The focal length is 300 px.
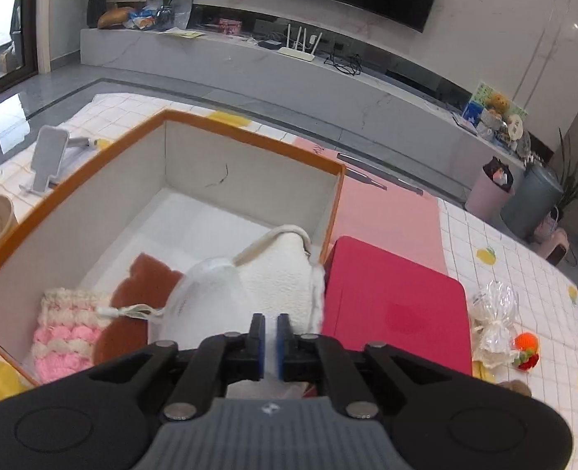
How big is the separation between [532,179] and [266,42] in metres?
1.619

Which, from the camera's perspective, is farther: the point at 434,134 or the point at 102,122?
the point at 434,134

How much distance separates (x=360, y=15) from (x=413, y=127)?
697mm

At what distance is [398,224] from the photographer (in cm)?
44.4

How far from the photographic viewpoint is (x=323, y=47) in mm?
1550

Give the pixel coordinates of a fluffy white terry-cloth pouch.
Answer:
[277, 275]

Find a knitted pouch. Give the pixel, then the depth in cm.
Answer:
[66, 333], 18.3 cm

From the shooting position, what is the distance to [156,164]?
0.330m

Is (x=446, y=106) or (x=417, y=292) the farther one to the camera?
(x=446, y=106)

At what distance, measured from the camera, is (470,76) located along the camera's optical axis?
138.5cm

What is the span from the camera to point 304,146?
20.70 inches

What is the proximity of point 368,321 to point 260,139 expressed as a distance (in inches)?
8.27

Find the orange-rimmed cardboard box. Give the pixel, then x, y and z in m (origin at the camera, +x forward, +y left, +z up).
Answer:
[70,200], at (0.204, 0.175, 0.029)

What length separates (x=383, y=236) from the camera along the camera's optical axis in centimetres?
41.7

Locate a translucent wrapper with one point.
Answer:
[211,300]

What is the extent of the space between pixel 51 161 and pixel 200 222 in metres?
0.221

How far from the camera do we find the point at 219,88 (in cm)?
162.7

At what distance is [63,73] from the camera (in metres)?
1.547

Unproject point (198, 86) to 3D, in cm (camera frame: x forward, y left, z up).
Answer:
(161.7, 51.6, 87.3)

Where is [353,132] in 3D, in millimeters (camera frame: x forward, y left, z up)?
(1595, -351, 556)

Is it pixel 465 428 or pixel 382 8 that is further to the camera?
pixel 382 8
